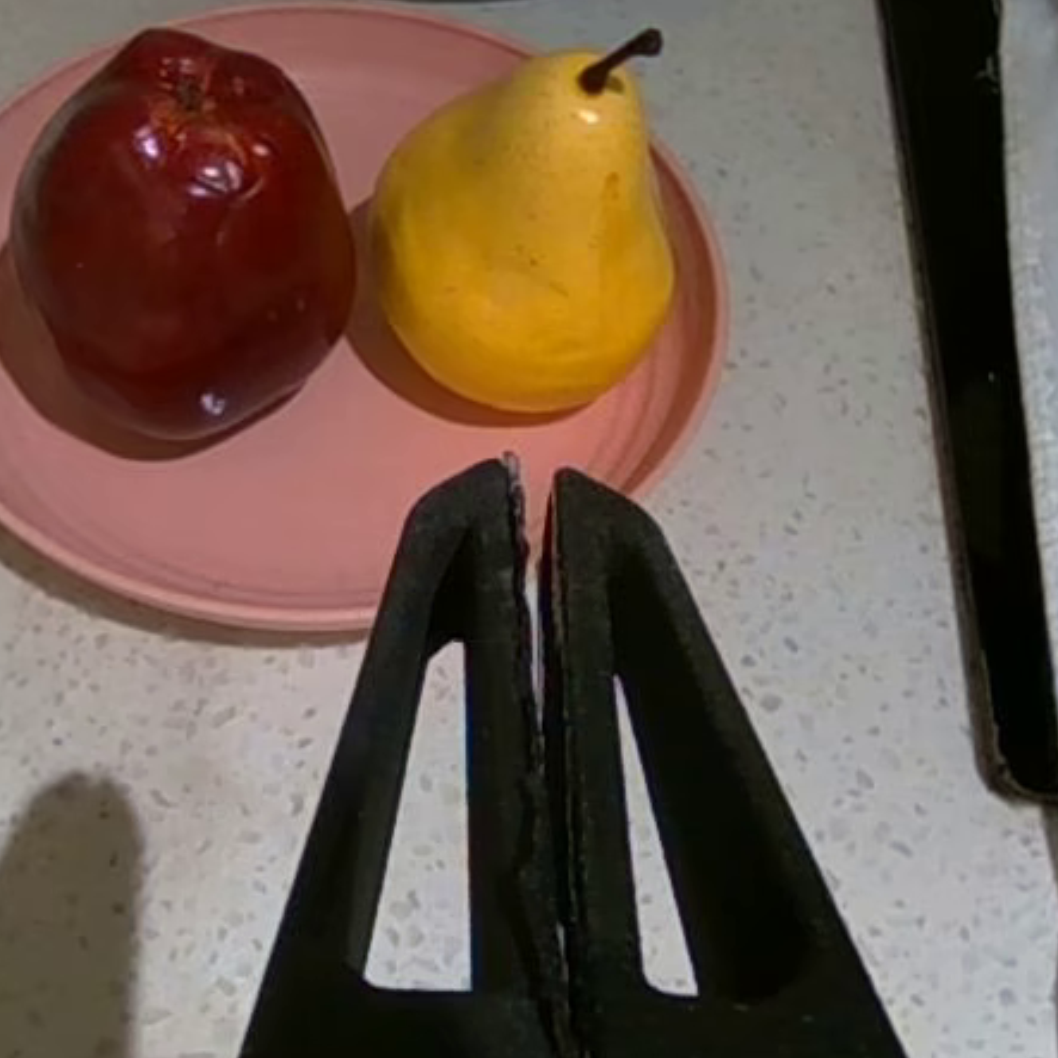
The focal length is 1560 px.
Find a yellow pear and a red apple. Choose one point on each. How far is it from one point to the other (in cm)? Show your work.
Yellow pear: pixel (512, 218), depth ≈ 33.3 cm
Red apple: pixel (182, 247), depth ≈ 31.5 cm
Offset in the image plane ≈ 6.9 cm
Depth offset = 33.3 - 31.5 = 1.8 cm
Distance = √(offset in the image plane² + depth offset²) = √(6.9² + 1.8²) = 7.1 cm
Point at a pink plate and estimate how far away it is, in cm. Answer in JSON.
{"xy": [235, 533], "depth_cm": 36.1}
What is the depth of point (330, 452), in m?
0.37
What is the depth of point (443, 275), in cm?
34.7
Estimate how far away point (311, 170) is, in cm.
32.7
